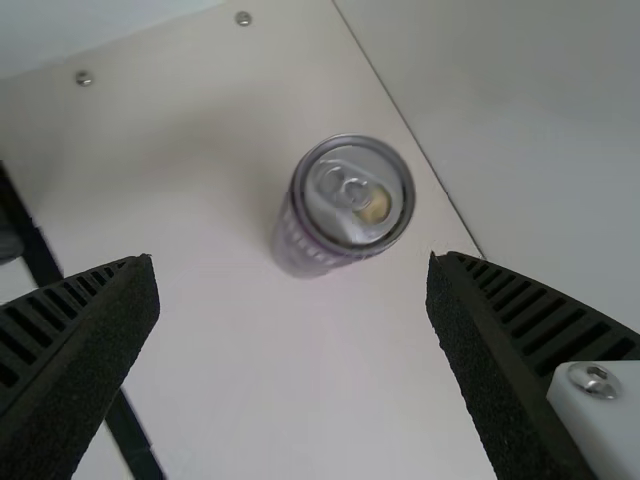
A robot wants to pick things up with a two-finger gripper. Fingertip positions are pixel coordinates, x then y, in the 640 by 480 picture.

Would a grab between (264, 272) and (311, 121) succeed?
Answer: No

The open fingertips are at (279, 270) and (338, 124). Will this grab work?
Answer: Yes

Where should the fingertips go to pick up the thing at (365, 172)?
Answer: [[285, 152], [398, 261]]

